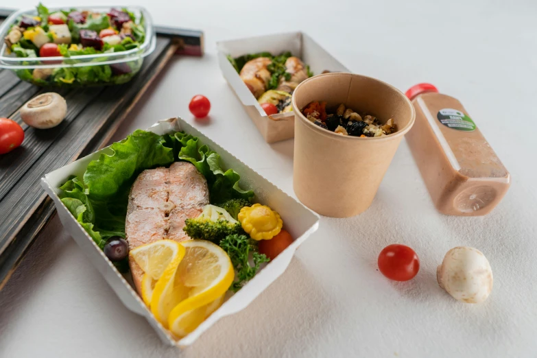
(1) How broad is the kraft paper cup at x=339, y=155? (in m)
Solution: 0.082 meters
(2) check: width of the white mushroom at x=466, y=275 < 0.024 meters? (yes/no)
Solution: no
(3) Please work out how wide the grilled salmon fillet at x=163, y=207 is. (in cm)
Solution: 6.1 centimeters
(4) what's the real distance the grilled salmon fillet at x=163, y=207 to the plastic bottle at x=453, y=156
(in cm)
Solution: 24.9 centimeters
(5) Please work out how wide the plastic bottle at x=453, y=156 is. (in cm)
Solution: 6.4 centimeters
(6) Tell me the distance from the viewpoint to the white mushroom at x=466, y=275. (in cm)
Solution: 36.4 centimeters
